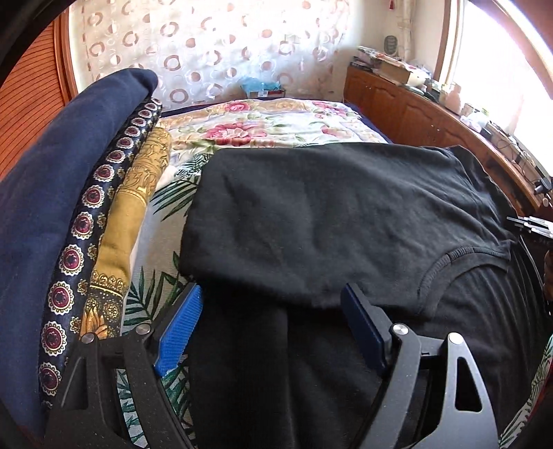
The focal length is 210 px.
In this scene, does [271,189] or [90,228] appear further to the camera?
[271,189]

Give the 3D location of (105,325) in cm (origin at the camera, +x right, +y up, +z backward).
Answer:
(-8.4, -4.7, -7.7)

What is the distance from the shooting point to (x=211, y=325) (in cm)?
10.9

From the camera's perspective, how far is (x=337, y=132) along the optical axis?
2.893ft

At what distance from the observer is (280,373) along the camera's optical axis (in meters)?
0.093

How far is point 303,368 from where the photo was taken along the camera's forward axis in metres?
0.096

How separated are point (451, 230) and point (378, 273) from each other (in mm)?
127

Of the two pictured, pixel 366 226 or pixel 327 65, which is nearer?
pixel 366 226

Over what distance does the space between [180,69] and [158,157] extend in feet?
5.562

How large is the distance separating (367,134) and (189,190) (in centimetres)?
101.4

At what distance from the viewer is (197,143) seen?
0.725 m

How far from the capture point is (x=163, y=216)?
165 millimetres

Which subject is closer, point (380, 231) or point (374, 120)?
point (380, 231)

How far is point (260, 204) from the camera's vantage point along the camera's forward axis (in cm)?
16.4

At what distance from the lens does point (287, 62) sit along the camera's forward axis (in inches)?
53.92

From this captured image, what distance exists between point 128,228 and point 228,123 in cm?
92.6

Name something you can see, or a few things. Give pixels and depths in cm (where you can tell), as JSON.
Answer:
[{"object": "collar", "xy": [459, 255]}, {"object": "black T-shirt", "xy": [328, 221], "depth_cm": 16.0}, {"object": "floral bedspread", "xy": [262, 127], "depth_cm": 85.6}]

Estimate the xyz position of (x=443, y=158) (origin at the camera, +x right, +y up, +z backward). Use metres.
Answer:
(0.273, 0.118, -0.244)
